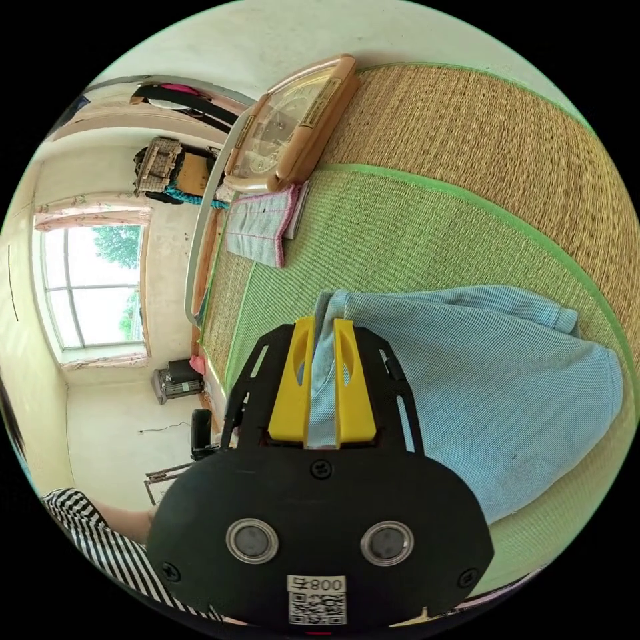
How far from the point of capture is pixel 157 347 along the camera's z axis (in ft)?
9.67

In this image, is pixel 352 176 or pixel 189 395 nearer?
pixel 352 176

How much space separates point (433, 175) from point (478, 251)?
0.11 meters

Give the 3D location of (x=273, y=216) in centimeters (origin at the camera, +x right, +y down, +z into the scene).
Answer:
(-10.4, -23.1, 34.8)

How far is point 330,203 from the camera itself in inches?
10.65

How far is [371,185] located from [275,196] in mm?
226

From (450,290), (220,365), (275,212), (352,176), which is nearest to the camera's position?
(450,290)

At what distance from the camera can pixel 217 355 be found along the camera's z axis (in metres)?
0.67

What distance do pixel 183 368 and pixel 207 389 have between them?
0.74 m

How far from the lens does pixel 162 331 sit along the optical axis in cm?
284.9

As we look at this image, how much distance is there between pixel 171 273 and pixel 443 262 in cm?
354.8

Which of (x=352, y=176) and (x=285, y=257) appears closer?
(x=352, y=176)

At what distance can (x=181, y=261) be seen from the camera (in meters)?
2.43

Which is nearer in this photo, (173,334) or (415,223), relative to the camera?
(415,223)

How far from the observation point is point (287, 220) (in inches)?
12.64

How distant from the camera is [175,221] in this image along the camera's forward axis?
1.97 meters

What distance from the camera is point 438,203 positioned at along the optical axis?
0.540 feet

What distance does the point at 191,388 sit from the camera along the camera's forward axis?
11.214 feet

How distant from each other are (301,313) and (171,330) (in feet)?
13.08

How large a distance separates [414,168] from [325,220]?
0.16 metres

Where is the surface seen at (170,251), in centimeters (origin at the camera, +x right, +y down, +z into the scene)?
(-237.7, -116.2, 219.4)

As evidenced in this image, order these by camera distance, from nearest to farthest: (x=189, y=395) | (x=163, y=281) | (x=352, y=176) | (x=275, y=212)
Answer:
1. (x=352, y=176)
2. (x=275, y=212)
3. (x=163, y=281)
4. (x=189, y=395)

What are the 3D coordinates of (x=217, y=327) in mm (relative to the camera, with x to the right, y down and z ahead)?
(-404, 8, 648)
